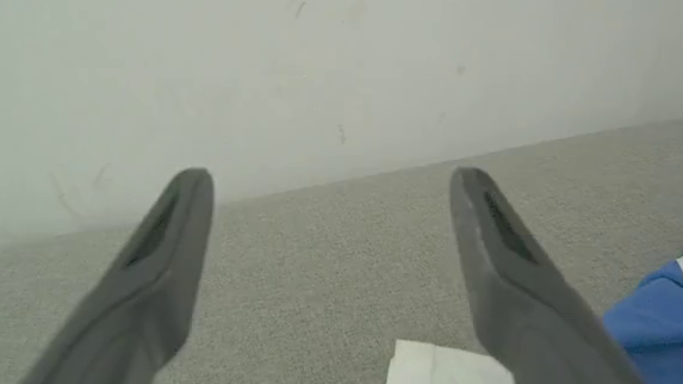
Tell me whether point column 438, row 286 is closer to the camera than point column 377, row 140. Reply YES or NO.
YES.
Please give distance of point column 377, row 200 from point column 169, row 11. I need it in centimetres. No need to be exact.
24
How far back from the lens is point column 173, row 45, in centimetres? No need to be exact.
50
